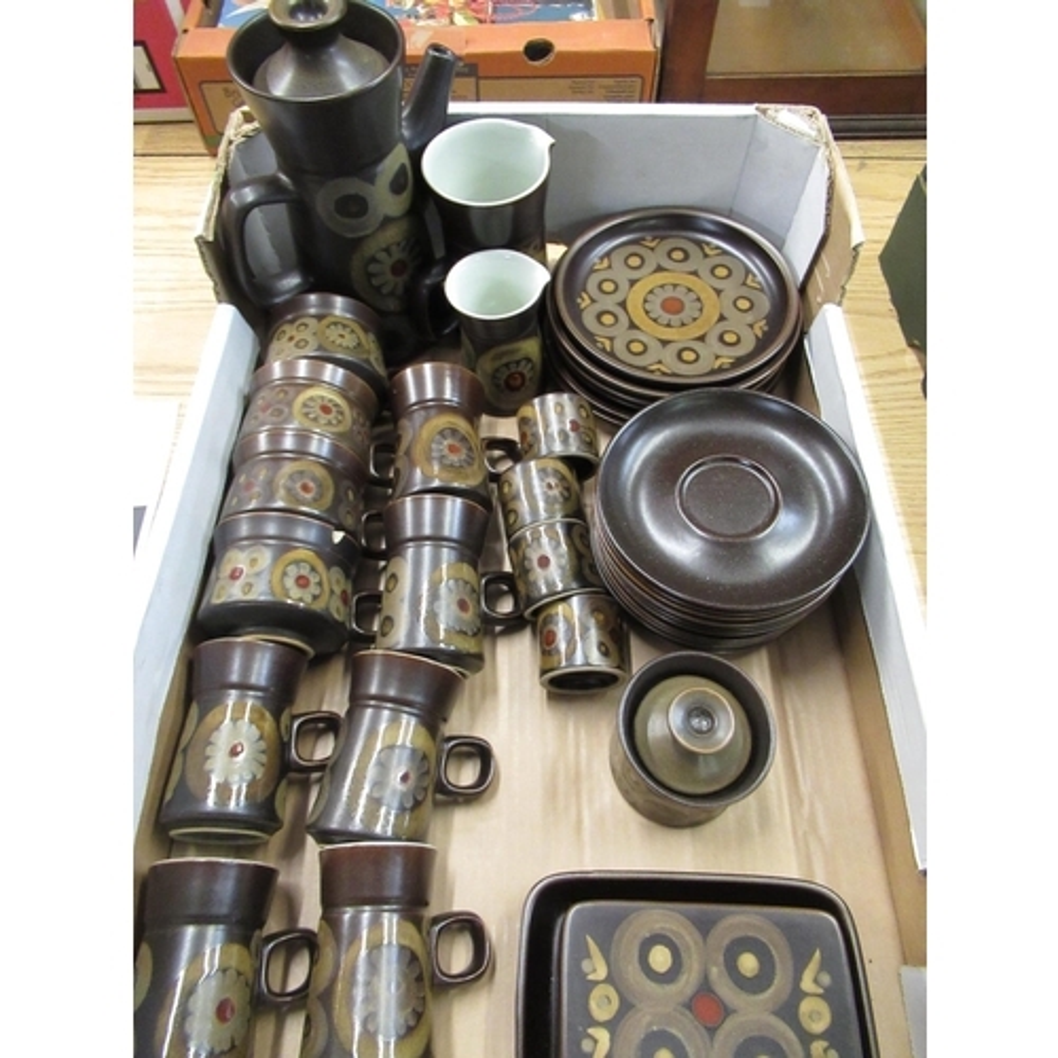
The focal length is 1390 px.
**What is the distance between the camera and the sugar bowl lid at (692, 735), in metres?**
0.755 meters.

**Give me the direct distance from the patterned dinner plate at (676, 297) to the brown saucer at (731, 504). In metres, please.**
0.179 meters.

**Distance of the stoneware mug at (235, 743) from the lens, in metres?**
0.750 meters.

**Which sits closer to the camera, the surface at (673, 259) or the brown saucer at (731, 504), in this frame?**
The brown saucer at (731, 504).

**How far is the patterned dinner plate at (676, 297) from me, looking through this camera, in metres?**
0.945 meters.

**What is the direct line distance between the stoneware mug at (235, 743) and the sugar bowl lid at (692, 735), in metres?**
0.247 meters.

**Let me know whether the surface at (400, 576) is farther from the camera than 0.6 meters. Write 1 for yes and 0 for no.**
1

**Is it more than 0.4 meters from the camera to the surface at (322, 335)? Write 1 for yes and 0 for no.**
1

